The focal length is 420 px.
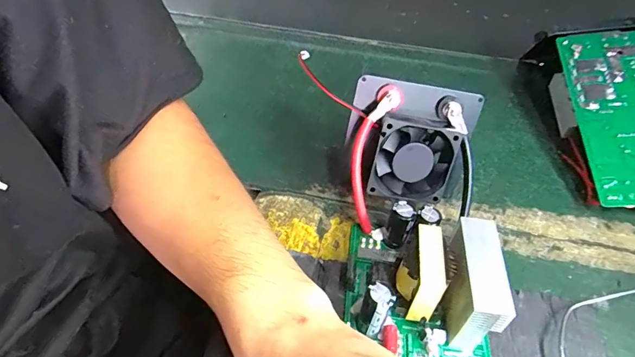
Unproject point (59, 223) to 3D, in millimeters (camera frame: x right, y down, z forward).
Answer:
(-160, 28, 262)

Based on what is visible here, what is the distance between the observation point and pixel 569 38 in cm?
43.0

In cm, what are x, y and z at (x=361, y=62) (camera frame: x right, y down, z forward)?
(5.3, -14.0, 51.0)

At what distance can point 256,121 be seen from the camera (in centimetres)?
42.1

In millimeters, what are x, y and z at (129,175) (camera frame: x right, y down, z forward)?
(-123, -2, 277)

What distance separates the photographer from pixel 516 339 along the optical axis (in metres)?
0.284

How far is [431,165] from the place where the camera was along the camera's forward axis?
0.314 m

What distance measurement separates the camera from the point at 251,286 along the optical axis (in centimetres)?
22.5

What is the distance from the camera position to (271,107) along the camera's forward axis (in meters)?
0.440

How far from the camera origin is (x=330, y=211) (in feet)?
1.157

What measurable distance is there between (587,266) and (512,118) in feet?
0.597

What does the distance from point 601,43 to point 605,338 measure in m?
0.290

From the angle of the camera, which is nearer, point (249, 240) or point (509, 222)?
point (249, 240)

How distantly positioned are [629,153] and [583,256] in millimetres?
105

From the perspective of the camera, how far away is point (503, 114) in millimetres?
460

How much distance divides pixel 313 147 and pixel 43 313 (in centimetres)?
24.7

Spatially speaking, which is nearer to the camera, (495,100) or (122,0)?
(122,0)

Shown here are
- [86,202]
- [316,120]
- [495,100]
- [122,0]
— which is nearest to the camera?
[122,0]

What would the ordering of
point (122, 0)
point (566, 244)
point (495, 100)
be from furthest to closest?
1. point (495, 100)
2. point (566, 244)
3. point (122, 0)

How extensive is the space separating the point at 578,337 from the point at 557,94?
0.273 m

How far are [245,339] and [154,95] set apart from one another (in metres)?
0.166

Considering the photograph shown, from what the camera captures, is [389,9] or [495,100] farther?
[389,9]

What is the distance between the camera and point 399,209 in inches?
12.11
